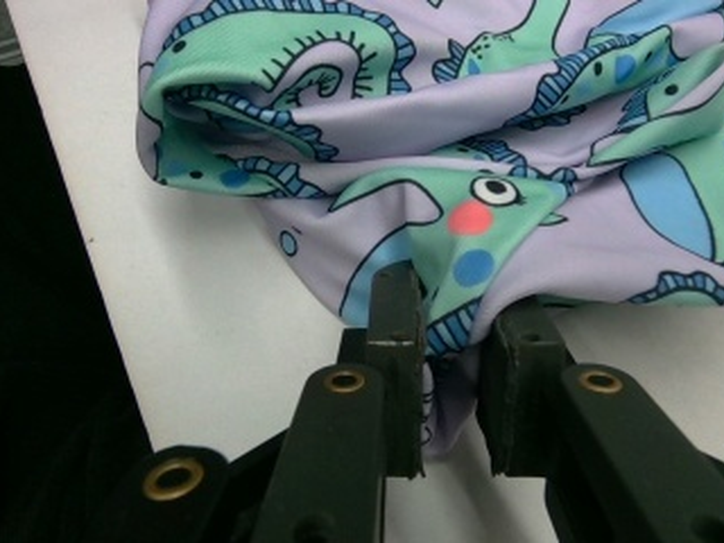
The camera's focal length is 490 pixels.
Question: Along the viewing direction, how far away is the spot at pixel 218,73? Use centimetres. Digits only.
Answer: 8.9

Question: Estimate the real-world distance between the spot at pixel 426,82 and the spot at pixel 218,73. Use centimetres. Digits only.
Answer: 3.9

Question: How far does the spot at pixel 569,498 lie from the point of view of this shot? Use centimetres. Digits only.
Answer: 6.6

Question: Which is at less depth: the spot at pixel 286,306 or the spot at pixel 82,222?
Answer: spot at pixel 286,306

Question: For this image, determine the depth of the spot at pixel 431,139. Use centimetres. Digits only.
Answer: 9.2

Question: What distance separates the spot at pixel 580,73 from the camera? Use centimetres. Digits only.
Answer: 9.0

